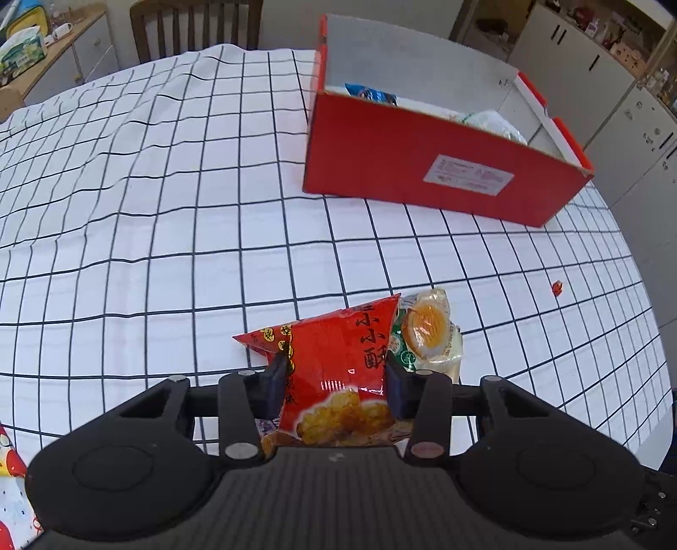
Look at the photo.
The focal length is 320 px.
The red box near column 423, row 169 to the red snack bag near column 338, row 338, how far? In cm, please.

~17.0 cm

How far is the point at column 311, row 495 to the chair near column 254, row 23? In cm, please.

Looks like 105.5 cm.

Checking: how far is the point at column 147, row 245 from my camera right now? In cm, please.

Looks like 22.7 cm.

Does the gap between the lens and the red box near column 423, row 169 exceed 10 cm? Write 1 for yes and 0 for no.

1

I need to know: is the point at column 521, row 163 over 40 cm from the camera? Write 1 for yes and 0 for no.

0

